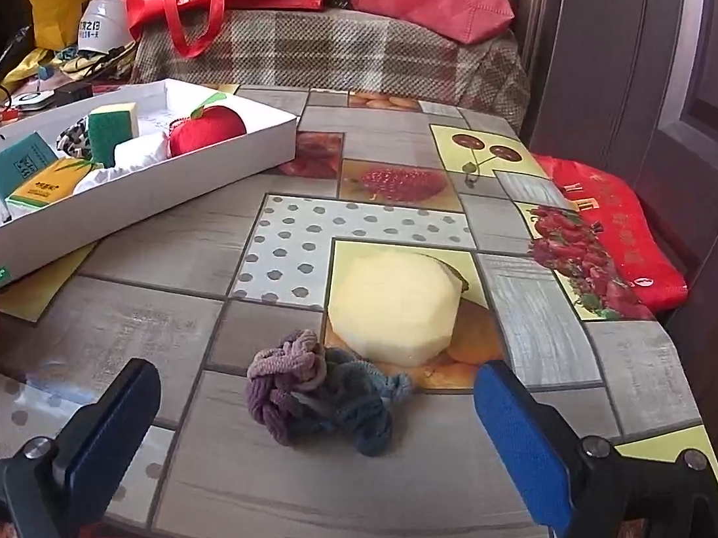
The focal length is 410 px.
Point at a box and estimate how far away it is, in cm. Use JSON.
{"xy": [113, 213], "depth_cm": 25.4}
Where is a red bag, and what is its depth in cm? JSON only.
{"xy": [614, 223], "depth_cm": 50.1}
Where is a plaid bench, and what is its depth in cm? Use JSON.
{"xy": [333, 57], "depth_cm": 64.8}
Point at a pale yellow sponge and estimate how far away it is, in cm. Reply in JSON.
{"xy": [398, 305], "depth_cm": 18.3}
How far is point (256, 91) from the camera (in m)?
0.553
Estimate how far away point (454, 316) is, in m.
0.186
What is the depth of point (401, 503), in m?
0.133
